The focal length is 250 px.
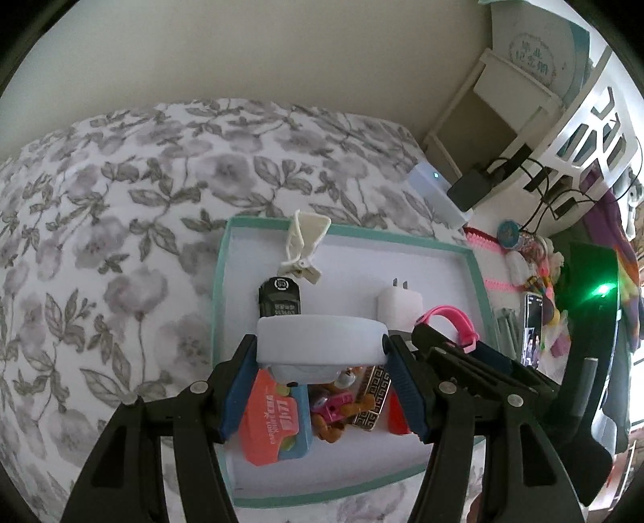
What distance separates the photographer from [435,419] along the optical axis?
6.2 centimetres

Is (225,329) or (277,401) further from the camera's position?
(225,329)

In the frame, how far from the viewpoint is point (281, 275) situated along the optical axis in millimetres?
211

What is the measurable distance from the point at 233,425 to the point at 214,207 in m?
0.22

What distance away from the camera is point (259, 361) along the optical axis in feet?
0.32

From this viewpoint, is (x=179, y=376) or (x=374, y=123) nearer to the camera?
(x=179, y=376)

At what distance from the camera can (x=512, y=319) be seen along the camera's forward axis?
0.29 metres

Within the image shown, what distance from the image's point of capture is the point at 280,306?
18.2cm

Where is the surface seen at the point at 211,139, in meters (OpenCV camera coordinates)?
(-0.149, -0.186, 0.275)

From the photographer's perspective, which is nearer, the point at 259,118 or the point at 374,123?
the point at 259,118

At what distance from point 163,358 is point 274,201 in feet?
0.64

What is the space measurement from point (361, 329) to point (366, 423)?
0.13 m

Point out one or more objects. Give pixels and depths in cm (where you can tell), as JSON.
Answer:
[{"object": "grey floral cover", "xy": [100, 225]}, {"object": "teal-rimmed white tray", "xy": [219, 281], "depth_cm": 18.1}, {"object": "pink band", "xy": [448, 318]}]

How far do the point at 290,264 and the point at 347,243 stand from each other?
83mm

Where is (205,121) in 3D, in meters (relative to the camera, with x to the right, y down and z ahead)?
(-0.174, -0.234, 0.289)

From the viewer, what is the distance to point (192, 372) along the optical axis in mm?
168

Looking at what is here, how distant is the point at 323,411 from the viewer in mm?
160

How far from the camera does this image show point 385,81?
0.38 meters
